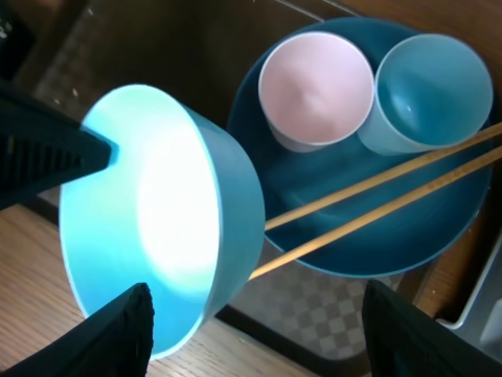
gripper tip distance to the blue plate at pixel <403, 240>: 0.22 m.
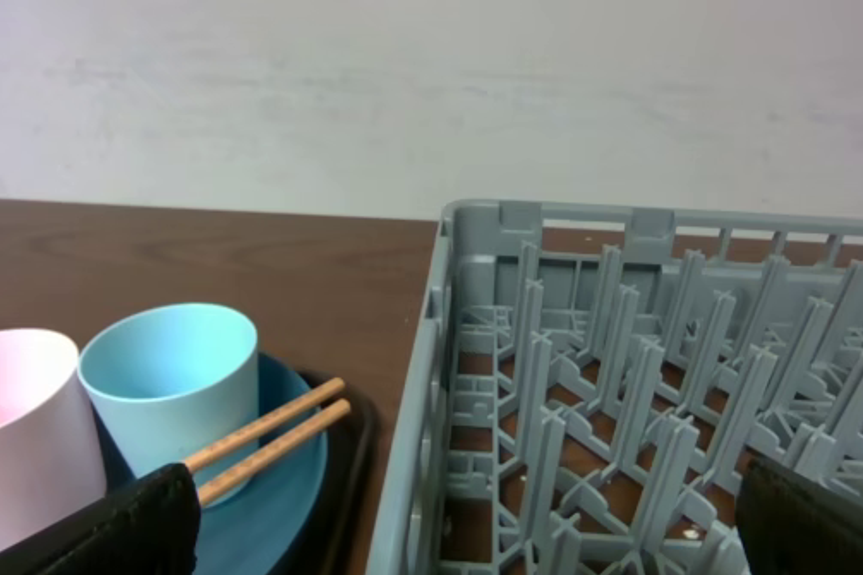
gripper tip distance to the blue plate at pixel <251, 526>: 0.22 m.
